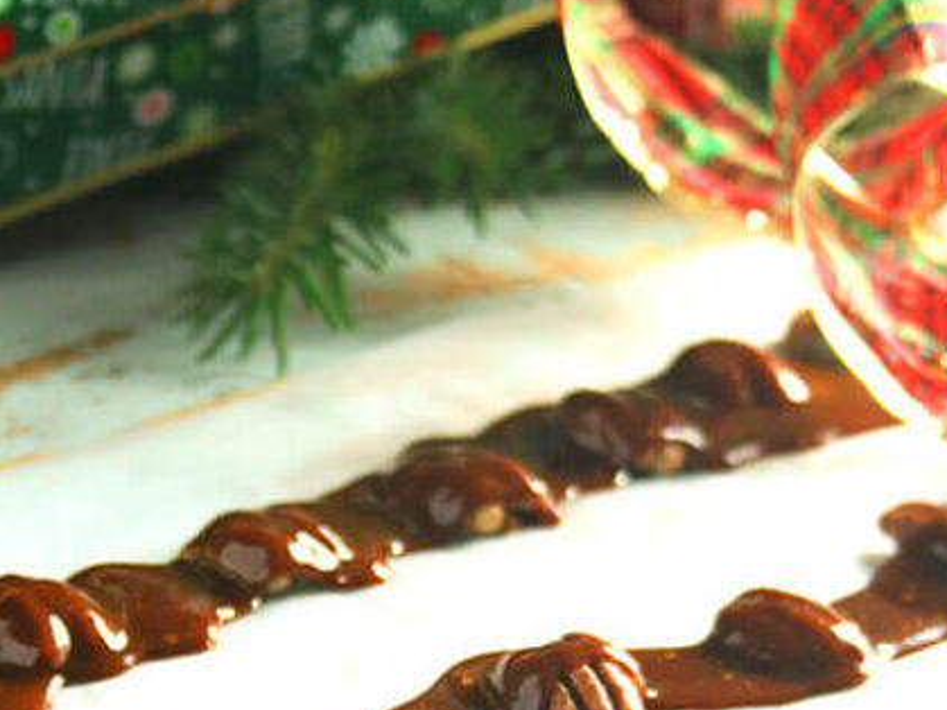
What's the camera depth reading for the spot at pixel (x=514, y=573)? Roughly is fine. Tell me briefly.
Answer: The depth is 0.64 metres.
From the camera, how far is the spot at pixel (x=326, y=390)? Roughly is fine. Tell me briefly.
Answer: Close to 0.69 metres.
In this picture, how far from the camera is the pine branch at (x=367, y=184)? Roughly is fine. Tell me briefly.
Answer: I'd estimate 0.72 metres.
From where this photo was taken, how far away is the spot at pixel (x=283, y=426)? Roughly is fine. Tell me briefly.
Answer: It's 0.67 metres away.
